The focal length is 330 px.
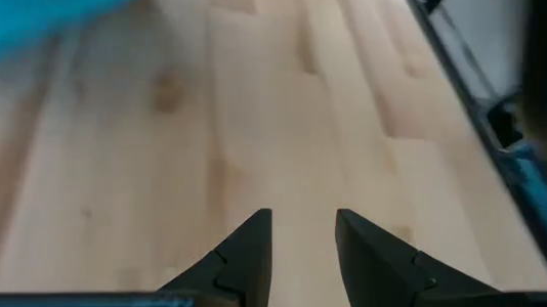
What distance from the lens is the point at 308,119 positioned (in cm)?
23.4

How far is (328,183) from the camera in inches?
8.15

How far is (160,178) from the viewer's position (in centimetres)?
17.9

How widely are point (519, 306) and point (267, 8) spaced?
30.0 cm

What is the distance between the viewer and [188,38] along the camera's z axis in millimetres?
248

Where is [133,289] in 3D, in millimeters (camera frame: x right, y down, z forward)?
(-62, 61, 146)

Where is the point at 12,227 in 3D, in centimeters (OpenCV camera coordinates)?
(-11.6, 3.3, 14.7)

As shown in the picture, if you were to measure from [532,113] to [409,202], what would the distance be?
0.382 feet

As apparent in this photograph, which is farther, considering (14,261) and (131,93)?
(131,93)

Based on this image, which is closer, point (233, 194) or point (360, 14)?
point (233, 194)

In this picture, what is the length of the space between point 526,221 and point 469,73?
0.163m

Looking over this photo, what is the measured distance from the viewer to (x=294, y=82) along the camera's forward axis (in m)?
0.251

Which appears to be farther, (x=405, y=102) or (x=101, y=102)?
(x=405, y=102)

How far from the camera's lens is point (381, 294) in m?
0.070

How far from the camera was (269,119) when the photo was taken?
224mm

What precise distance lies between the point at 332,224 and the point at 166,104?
0.125m

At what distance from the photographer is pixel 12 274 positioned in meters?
0.137

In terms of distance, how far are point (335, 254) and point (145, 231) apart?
0.329 feet

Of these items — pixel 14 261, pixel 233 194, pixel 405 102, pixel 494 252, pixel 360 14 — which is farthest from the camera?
pixel 360 14

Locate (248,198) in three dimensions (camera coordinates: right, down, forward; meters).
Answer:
(-0.014, 0.025, 0.187)

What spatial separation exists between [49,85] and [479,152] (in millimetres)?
307

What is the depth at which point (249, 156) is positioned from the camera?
0.666 feet

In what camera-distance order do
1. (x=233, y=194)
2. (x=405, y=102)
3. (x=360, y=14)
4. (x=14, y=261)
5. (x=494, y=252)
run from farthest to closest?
(x=360, y=14), (x=405, y=102), (x=494, y=252), (x=233, y=194), (x=14, y=261)
